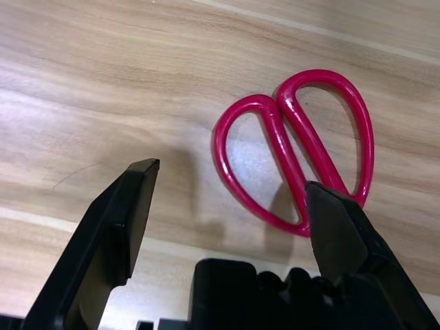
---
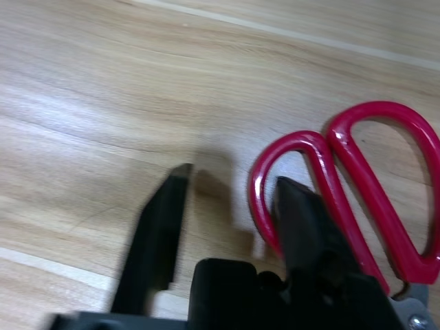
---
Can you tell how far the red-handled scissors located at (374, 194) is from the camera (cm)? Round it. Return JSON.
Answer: {"answer_cm": 11}
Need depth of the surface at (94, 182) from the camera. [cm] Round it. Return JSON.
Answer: {"answer_cm": 13}
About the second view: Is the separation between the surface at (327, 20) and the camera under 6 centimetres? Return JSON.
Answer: {"answer": false}
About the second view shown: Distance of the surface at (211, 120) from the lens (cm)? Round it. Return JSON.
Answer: {"answer_cm": 12}
